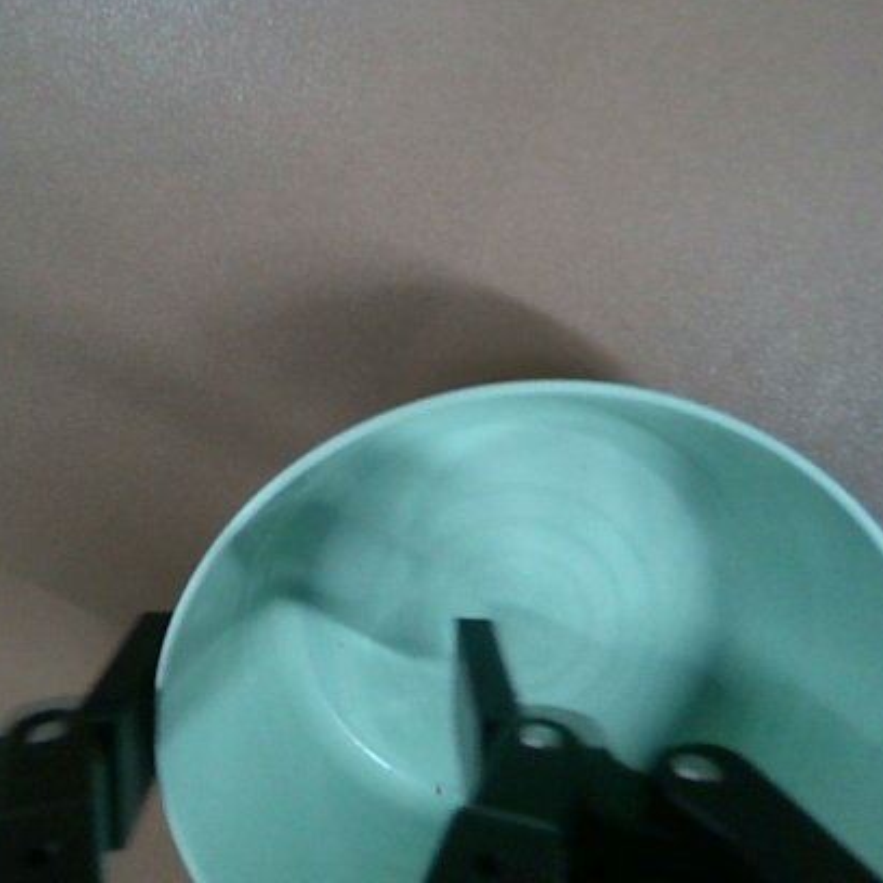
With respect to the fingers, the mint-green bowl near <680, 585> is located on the right.
